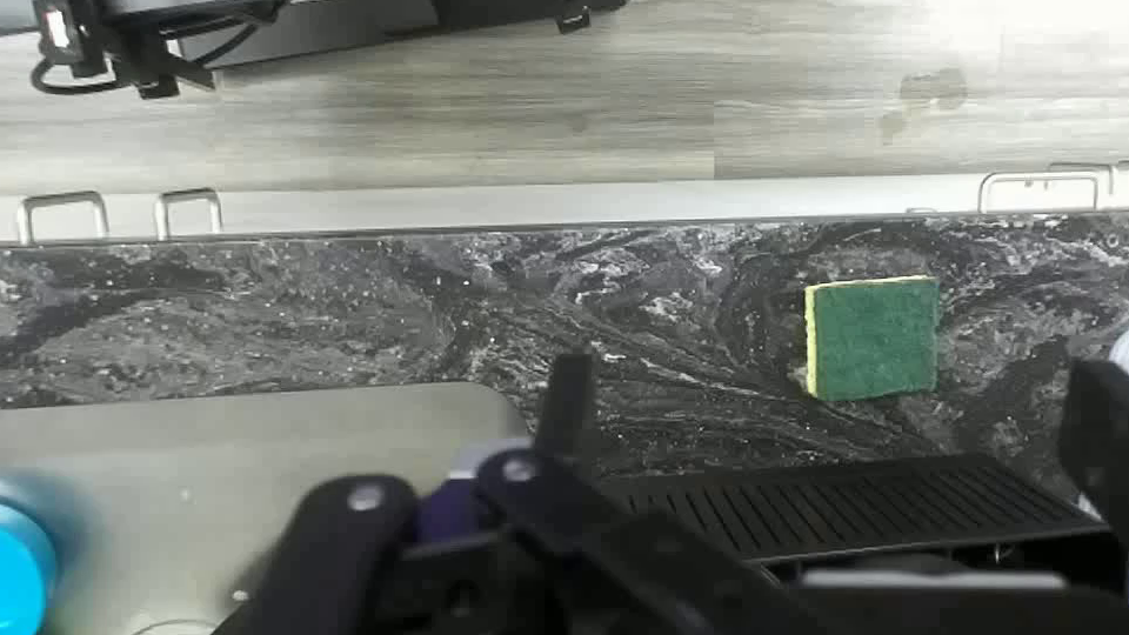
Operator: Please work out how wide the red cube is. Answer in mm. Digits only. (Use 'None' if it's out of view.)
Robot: None
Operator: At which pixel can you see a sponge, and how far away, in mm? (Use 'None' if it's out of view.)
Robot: (874, 338), 537 mm
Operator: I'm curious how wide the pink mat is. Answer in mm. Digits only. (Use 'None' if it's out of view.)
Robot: None
